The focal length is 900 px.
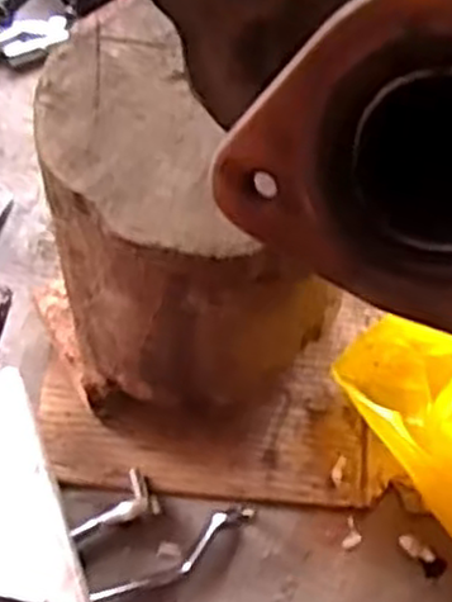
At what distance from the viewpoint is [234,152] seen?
0.934 ft

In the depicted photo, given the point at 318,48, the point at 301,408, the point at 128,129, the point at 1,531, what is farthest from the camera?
the point at 301,408

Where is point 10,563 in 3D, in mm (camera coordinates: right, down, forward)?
(-152, 186, 638)

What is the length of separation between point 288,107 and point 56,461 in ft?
1.66

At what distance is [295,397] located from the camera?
2.492ft

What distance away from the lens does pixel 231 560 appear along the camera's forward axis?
69.4 centimetres

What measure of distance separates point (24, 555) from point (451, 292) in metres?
0.46

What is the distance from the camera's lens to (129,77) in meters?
0.56

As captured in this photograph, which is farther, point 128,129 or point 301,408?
point 301,408

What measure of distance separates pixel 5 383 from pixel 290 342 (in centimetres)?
22.6

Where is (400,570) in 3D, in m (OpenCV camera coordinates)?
(0.138, 0.213, 0.691)

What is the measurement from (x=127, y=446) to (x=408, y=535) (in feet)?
0.79

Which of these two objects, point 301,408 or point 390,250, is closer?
point 390,250

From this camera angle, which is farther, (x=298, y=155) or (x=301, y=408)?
(x=301, y=408)

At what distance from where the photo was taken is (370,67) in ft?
0.85

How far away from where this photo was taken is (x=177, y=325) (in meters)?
0.56

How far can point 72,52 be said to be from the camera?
0.57 metres

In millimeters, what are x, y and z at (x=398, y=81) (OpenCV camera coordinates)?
(50, -63, 260)

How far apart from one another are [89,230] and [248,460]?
28.4cm

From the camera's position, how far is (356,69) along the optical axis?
10.32 inches

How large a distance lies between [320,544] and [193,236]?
312mm

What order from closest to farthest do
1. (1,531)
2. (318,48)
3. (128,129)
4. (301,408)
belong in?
(318,48) < (128,129) < (1,531) < (301,408)

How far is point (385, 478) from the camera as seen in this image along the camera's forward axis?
72.2cm
